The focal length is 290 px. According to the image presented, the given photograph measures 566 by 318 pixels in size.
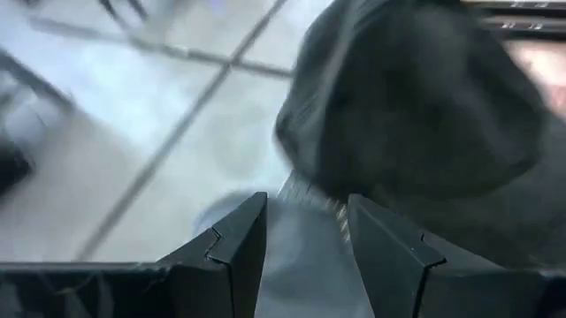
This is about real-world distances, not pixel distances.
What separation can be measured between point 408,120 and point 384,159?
32 millimetres

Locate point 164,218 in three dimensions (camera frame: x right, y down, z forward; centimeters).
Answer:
(-65.7, 31.5, 156.2)

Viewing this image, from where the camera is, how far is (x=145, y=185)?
1.73 meters

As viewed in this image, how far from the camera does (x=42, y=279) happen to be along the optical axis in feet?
0.11

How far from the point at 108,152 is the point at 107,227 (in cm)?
61.2

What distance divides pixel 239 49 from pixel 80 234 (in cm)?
162.9

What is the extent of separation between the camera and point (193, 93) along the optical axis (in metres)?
2.07

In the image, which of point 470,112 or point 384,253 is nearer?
point 384,253

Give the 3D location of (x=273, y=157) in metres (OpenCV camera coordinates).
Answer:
(-0.060, -0.019, 1.550)

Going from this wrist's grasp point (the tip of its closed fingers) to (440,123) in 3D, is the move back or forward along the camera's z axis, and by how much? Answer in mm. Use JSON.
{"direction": "forward", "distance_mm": 88}

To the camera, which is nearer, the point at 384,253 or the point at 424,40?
the point at 384,253

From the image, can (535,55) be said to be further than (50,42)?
No

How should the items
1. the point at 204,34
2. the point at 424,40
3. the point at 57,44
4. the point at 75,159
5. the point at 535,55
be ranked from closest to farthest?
the point at 424,40, the point at 535,55, the point at 75,159, the point at 204,34, the point at 57,44

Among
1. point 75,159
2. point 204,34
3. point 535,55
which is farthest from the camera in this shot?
point 204,34

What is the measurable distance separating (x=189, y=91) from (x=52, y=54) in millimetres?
2167

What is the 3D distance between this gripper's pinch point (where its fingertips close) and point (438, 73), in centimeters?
14.8

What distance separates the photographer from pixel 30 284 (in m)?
0.03

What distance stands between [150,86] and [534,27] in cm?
237.8

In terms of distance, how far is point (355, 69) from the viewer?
19.8 cm

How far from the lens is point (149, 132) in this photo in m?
1.98

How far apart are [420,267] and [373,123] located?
0.15m

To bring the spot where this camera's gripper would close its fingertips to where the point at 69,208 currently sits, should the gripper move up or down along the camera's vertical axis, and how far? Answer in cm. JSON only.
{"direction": "down", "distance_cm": 28.5}

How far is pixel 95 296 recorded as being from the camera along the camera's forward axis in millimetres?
34

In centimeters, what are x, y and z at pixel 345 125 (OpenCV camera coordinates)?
(4.3, -2.5, 20.5)

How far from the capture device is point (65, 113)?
243.4 cm

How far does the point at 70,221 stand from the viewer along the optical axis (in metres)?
1.77

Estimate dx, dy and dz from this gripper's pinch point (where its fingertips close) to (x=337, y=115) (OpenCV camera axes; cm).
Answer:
(2.7, -5.2, 9.4)
